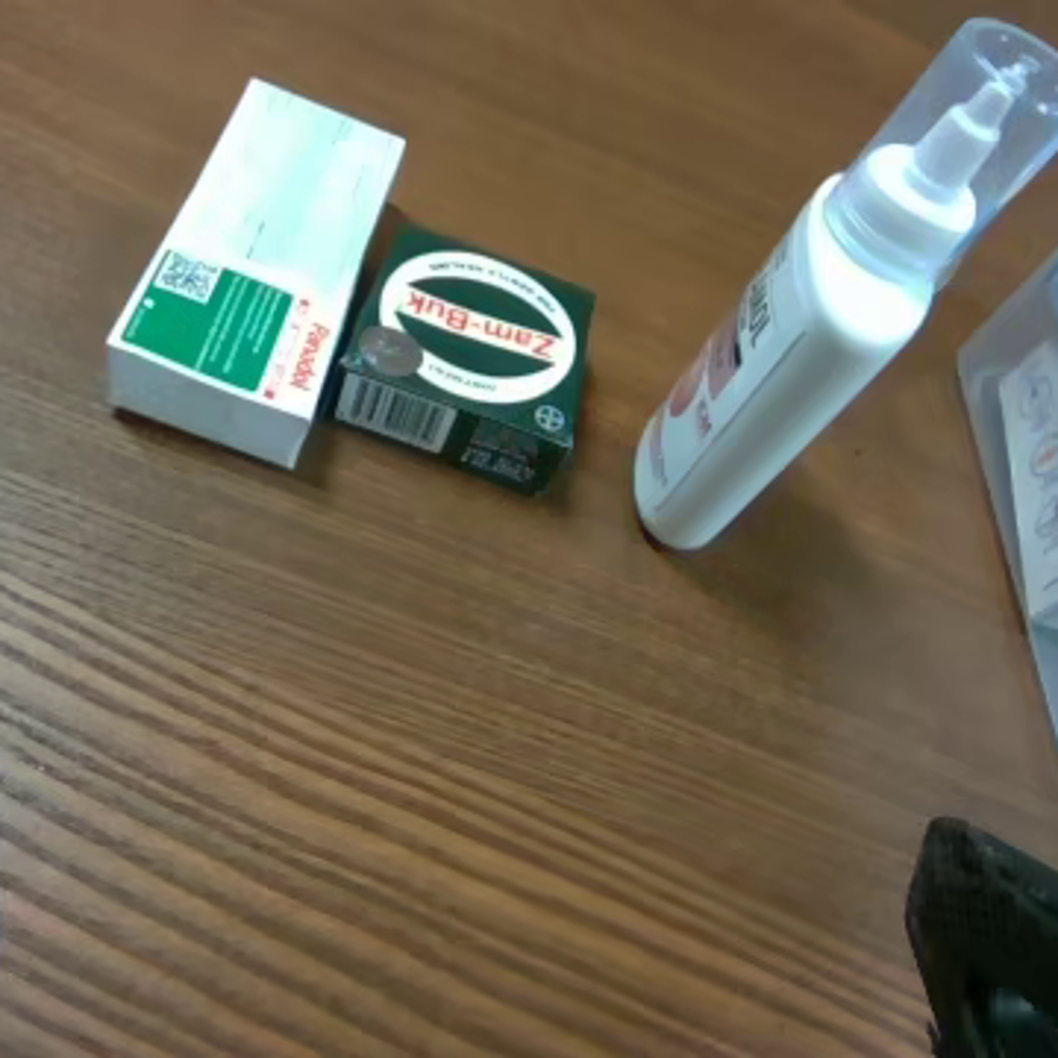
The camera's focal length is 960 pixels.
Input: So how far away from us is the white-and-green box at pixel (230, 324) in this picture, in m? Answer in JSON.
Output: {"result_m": 0.236}
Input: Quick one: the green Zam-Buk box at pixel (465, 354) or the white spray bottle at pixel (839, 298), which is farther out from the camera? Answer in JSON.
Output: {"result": "green Zam-Buk box"}
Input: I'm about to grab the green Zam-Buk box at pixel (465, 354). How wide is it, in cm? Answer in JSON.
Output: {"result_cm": 6.4}
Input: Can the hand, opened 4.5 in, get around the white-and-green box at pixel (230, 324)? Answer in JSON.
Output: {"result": true}
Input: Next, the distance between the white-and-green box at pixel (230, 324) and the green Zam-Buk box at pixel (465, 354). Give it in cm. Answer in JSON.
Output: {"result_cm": 6.2}
